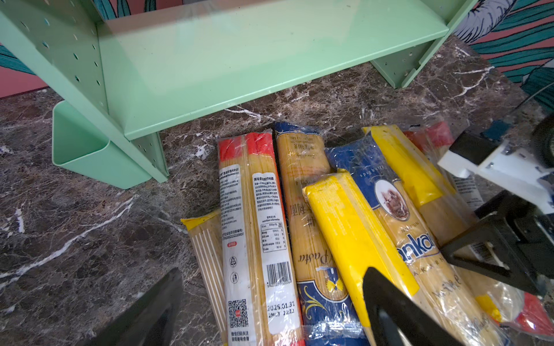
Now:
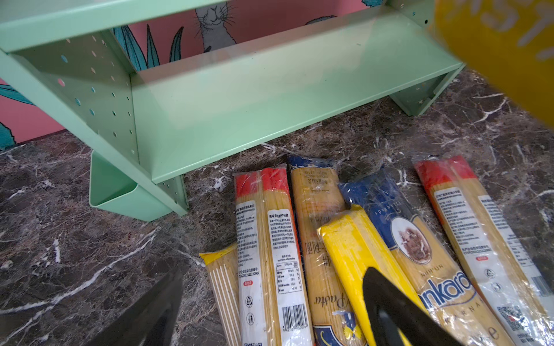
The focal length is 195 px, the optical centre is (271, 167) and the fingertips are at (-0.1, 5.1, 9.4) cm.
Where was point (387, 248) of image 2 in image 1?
[370, 208]
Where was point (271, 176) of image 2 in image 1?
[256, 140]
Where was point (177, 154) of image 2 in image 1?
[152, 109]
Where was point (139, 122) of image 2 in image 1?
[107, 74]
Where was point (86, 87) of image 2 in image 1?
[37, 15]
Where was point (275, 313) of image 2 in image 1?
[259, 270]
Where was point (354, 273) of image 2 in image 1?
[337, 228]
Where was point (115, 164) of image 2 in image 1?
[82, 112]
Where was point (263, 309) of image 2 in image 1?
[247, 268]
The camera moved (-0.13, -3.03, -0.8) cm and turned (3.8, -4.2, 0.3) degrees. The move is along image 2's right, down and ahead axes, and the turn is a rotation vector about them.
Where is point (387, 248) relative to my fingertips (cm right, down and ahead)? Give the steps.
In image 1: (370, 208)
Lens distortion: small, but non-square pixels can throw off triangulation
Depth: about 24.1 cm
Right of the camera: about 14.4 cm
Down from the camera: about 9.5 cm
Offset = (right, down, depth) - fingertips = (14.4, 9.5, 24.1) - (-0.1, 5.1, 9.4) = (14.5, 4.4, 14.7) cm
Between the fingers? no
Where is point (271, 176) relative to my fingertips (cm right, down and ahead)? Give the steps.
In image 1: (256, 140)
Lens distortion: small, but non-square pixels can throw off triangulation
Depth: about 29.6 cm
Right of the camera = (x - centre x) * depth / focal length = (271 - 271) * 29.6 / 195 = 0.0 cm
Down from the camera = (y - centre y) * depth / focal length = (176 - 167) * 29.6 / 195 = 1.4 cm
Offset = (right, down, depth) - fingertips = (0.0, 1.4, 29.6) - (-0.1, 5.1, 9.4) = (0.1, -3.7, 20.2) cm
Between the fingers? no
